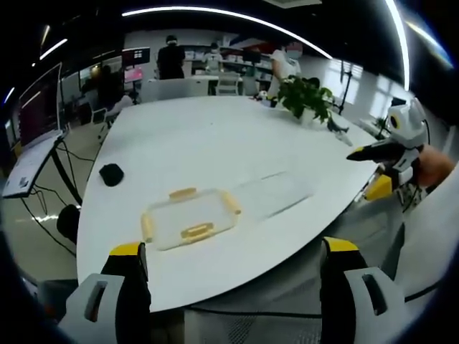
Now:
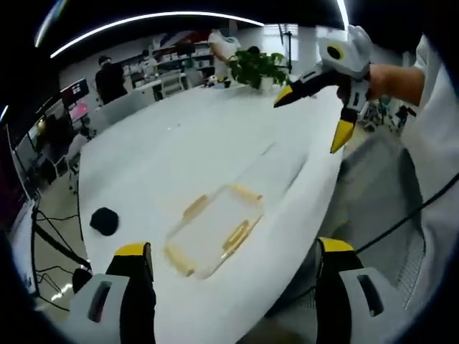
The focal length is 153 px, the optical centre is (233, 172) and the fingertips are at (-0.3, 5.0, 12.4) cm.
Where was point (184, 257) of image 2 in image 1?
[151, 226]
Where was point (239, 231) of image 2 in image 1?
[200, 228]
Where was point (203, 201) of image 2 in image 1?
[190, 193]
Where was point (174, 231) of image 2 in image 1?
[157, 206]
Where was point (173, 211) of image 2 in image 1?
[167, 188]
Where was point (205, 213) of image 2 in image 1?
[187, 204]
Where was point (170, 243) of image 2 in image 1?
[149, 212]
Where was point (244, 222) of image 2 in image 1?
[208, 223]
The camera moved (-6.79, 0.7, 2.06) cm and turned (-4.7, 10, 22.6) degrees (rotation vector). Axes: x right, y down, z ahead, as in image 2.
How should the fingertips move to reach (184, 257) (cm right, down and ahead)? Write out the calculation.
Match in image 1: (151, 226)
Lens distortion: large, but it mostly cancels out here
With the camera's turn undone = (151, 226) rotated by (4.7, -10, -22.6) degrees = (145, 251)
Shift in x = 145 - 184 = -39 px
Pixels from centre = 145 - 233 = -88 px
Depth = (focal length * move right - pixels from centre * move ahead) / shift = (153 * (-6.79) - (-88) * 2.06) / (-39) = (-1038.87 - (-181.28)) / (-39) = -857.59 / (-39) = 22.0 cm
Right of the camera: about -8.3 cm
Down from the camera: about 14.3 cm
Offset = (right, down, depth) - fingertips = (-8.3, 14.3, 22.0) - (-0.3, 5.0, 12.4) = (-8.0, 9.3, 9.6) cm
If I closed now, would that point be between the fingertips? no
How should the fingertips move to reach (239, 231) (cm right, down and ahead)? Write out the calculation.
Match in image 1: (200, 228)
Lens distortion: small
With the camera's turn undone = (200, 228) rotated by (4.7, -10, -22.6) degrees = (195, 230)
Shift in x = 195 - 239 = -44 px
Pixels from centre = 195 - 233 = -38 px
Depth = (focal length * move right - pixels from centre * move ahead) / shift = (153 * (-6.79) - (-38) * 2.06) / (-44) = (-1038.87 - (-78.28)) / (-44) = -960.59 / (-44) = 21.8 cm
Right of the camera: about 0.9 cm
Down from the camera: about 8.9 cm
Offset = (right, down, depth) - fingertips = (0.9, 8.9, 21.8) - (-0.3, 5.0, 12.4) = (1.2, 3.9, 9.4) cm
If I closed now, would that point be between the fingertips? no
